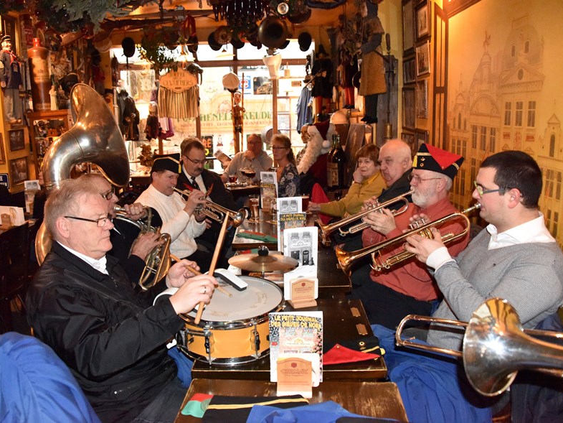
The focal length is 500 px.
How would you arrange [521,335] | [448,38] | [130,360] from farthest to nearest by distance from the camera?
[448,38]
[130,360]
[521,335]

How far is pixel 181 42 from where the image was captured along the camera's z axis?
28.6ft

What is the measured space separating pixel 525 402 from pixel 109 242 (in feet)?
6.15

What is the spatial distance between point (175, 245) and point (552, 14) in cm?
308

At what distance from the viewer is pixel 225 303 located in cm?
224

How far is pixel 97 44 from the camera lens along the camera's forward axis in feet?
31.1

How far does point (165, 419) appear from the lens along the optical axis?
2.05 m

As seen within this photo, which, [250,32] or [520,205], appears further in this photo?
[250,32]

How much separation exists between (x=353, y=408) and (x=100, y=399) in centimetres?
109

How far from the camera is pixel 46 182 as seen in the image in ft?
9.01

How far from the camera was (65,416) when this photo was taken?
4.08ft

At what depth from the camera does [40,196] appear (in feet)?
16.4

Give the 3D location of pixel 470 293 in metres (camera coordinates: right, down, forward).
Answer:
(0.80, 0.35, 2.09)

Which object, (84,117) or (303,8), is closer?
(84,117)

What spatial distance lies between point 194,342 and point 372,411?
2.60 feet

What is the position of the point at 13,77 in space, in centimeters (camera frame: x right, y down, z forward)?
(-378, -188, 703)

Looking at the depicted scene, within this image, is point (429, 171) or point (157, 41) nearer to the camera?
point (429, 171)

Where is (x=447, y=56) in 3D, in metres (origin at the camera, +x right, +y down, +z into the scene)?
(1.47, -1.37, 4.39)

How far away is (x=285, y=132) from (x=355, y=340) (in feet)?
34.6

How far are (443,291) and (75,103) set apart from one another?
2.41 m

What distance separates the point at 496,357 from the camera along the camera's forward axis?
1.27m

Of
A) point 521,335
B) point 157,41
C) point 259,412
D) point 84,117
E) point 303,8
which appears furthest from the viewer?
point 157,41

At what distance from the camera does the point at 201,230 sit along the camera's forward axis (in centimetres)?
453
